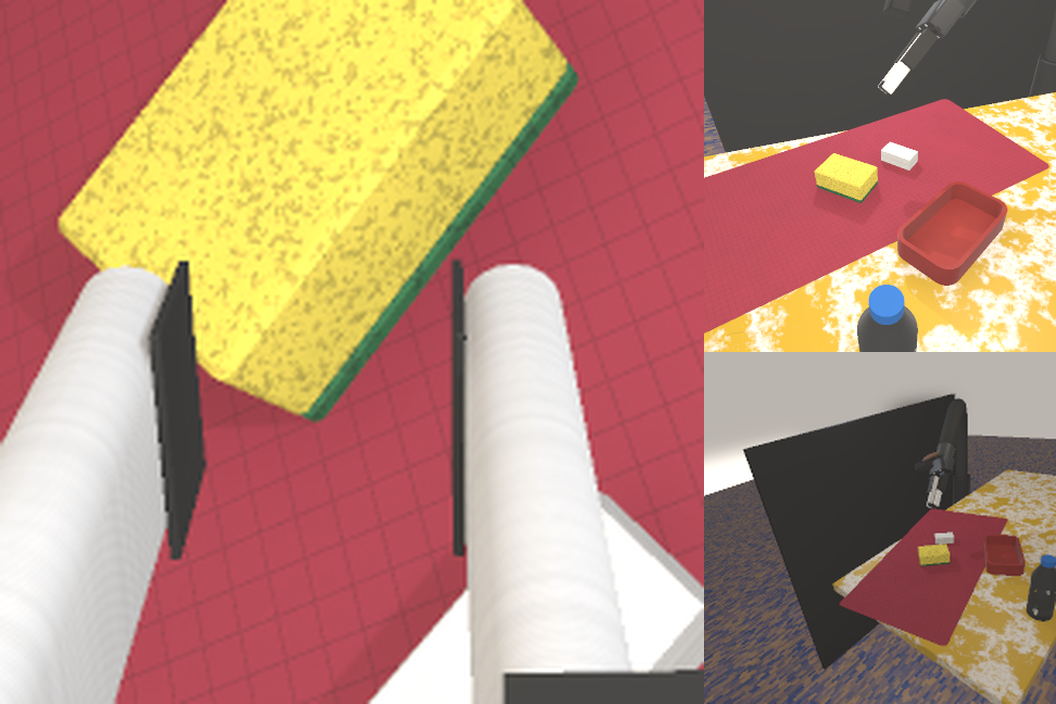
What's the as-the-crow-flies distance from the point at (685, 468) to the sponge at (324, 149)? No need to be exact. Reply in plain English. A string stretched from the point at (685, 468) to the sponge at (324, 149) would measure 91 mm.
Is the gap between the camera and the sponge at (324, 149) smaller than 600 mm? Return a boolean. true
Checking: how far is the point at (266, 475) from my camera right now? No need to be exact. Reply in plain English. The range from the camera to the point at (266, 475) is 293 mm.
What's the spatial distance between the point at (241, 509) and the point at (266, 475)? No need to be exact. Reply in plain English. The direct distance between the point at (241, 509) and the point at (266, 475) works out to 9 mm.
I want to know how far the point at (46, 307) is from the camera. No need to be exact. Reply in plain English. The distance from the camera to the point at (46, 307) comes out to 336 mm.
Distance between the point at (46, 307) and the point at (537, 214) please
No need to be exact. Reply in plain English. As the crow flies, the point at (46, 307) to the point at (537, 214) is 128 mm.
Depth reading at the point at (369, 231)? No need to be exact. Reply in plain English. In camera coordinates, the point at (369, 231) has a depth of 261 mm.
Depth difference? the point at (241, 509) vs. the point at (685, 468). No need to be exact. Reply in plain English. The point at (241, 509) is farther from the camera than the point at (685, 468) by 45 mm.
